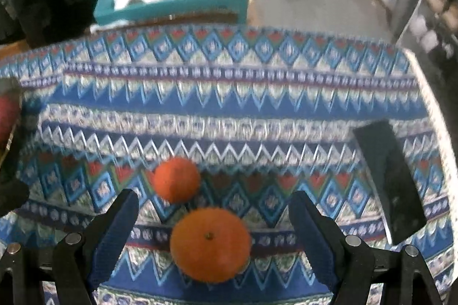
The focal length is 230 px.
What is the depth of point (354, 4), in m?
1.032
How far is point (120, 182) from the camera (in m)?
0.232
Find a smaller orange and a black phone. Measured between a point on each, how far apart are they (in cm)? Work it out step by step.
Smaller orange: pixel (177, 179), depth ≈ 19.9 cm
Black phone: pixel (388, 181), depth ≈ 21.1 cm
Offset across the image ≈ 24.4 cm
Depth offset = 21.1 - 19.9 = 1.2 cm
Straight-line distance = sqrt(offset across the image^2 + depth offset^2) = sqrt(24.4^2 + 1.2^2) = 24.4 cm
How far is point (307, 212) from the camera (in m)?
0.094
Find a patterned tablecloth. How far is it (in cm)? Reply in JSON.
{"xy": [222, 102], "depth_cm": 28.1}
